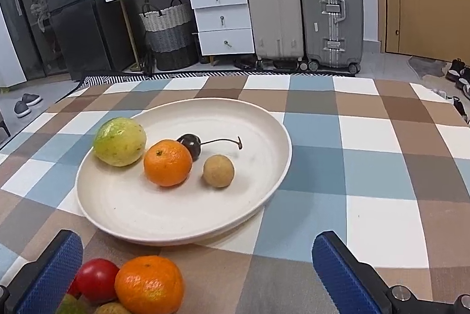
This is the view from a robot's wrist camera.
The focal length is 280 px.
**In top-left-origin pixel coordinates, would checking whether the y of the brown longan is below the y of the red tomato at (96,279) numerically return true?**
yes

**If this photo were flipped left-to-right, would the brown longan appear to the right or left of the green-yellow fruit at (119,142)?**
left

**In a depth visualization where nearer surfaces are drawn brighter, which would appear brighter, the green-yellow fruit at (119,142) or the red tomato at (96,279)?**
the red tomato

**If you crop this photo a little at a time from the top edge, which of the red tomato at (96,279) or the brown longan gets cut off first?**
the brown longan

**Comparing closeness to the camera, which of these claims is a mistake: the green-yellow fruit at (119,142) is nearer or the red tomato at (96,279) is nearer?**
the green-yellow fruit is nearer

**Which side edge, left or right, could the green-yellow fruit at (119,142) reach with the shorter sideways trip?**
left

